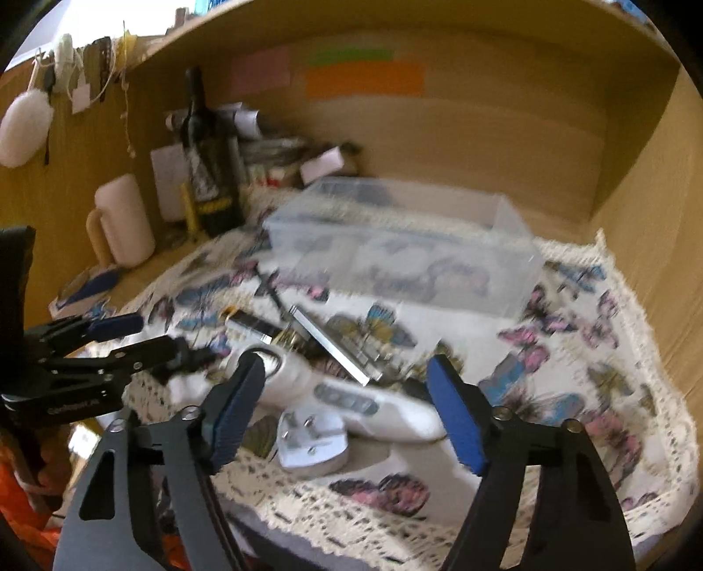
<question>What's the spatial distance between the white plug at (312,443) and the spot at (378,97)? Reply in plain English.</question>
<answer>Roughly 45.8cm in a straight line.</answer>
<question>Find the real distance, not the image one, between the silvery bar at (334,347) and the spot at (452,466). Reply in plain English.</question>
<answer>Close to 12.2cm.</answer>
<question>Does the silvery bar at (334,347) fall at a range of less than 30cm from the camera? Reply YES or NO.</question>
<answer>YES</answer>
